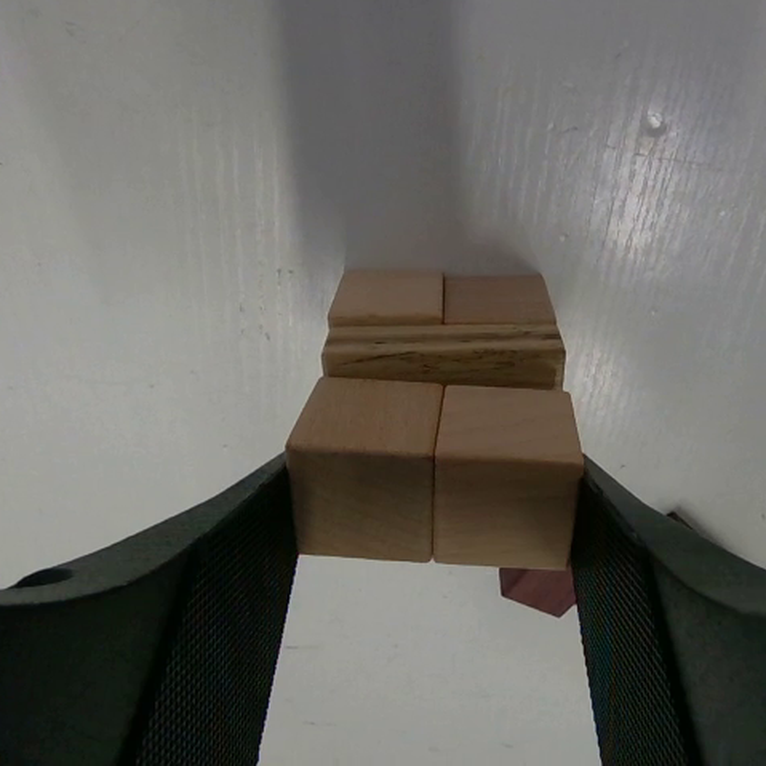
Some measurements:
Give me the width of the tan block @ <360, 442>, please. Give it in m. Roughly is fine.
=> Something like 0.03 m.
